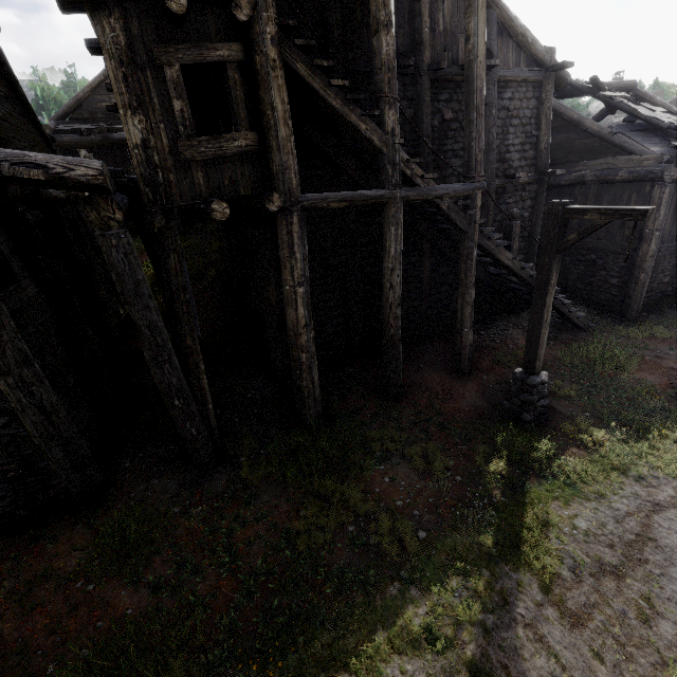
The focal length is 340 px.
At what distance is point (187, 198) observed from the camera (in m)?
5.76

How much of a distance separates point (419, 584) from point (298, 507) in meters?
2.32

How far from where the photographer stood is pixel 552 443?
7246mm

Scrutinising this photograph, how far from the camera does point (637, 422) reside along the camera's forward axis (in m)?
7.70

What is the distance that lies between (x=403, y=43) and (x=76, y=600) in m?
12.8

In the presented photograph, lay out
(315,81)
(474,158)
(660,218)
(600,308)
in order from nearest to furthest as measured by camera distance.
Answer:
(315,81) → (474,158) → (660,218) → (600,308)

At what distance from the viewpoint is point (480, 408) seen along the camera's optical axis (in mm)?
8500

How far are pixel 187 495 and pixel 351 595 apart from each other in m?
3.43

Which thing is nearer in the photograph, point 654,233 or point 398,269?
point 398,269

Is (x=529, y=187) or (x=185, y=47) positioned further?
(x=529, y=187)

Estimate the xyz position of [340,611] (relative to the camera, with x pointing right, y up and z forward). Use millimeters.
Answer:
(20, -3487, 4316)

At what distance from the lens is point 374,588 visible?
187 inches

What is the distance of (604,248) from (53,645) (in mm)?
17760

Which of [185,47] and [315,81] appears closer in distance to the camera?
[185,47]

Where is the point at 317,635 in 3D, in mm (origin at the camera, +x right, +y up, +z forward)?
(-252, -3630, 4141)

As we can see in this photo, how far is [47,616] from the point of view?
4.54 metres

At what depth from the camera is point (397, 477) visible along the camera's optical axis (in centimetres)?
660

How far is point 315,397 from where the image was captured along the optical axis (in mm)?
7766

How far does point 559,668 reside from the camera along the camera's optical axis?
3.80m

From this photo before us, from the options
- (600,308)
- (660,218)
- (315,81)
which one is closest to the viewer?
(315,81)

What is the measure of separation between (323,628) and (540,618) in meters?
2.71

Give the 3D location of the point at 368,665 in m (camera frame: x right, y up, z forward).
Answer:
(0.35, -3.76, 3.89)

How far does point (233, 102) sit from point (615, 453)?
9.52m
